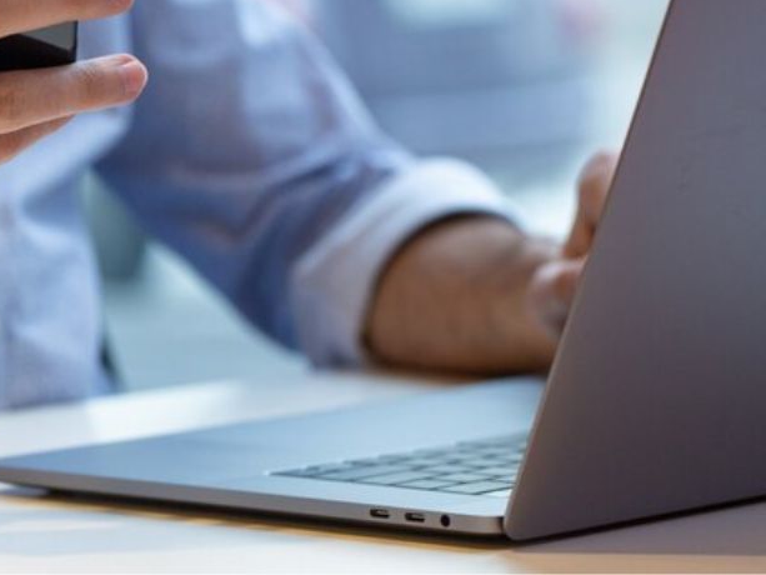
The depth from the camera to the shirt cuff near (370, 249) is 1.74 metres.
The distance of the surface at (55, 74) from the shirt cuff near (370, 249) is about 0.54 metres.
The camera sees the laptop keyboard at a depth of 1.31 metres.
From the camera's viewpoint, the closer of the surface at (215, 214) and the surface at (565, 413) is the surface at (565, 413).
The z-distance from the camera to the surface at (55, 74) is 1.24 metres.
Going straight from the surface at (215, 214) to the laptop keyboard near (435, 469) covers 0.54 metres.
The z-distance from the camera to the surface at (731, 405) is 1.26 metres.
